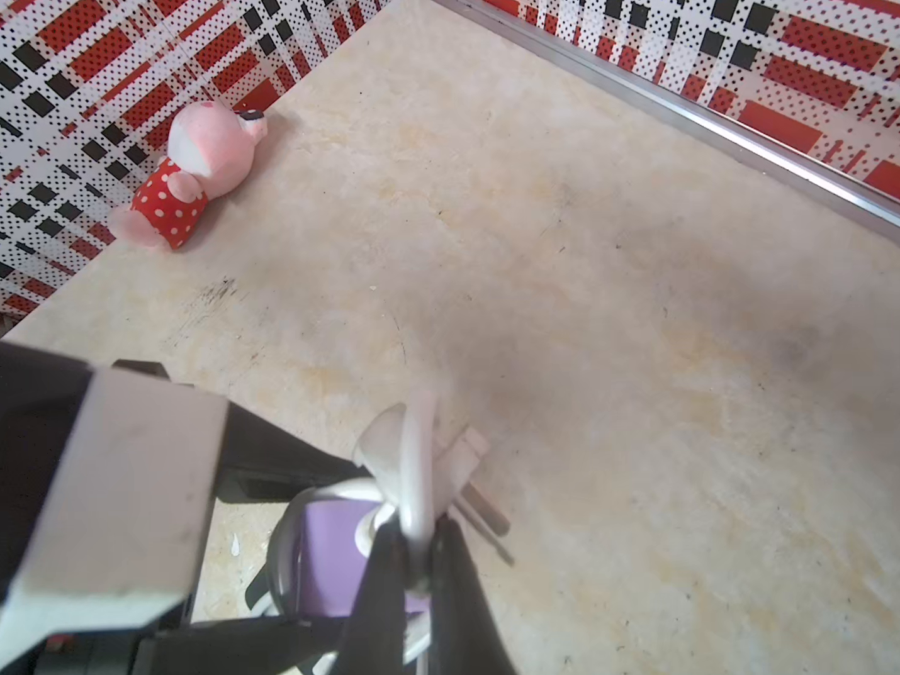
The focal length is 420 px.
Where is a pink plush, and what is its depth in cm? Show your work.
Position in the image: (215, 138)
Opposite edges: (143, 245), (233, 112)
Span in the image = √((233 − 143)² + (245 − 112)²) = 161 px
Real span ≈ 17.2 cm
Distance = focal length × real span / span in the image = 420 × 17.2 / 161 = 44.9 cm
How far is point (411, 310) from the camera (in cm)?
41.1
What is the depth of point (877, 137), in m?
0.352
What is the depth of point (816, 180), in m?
0.371
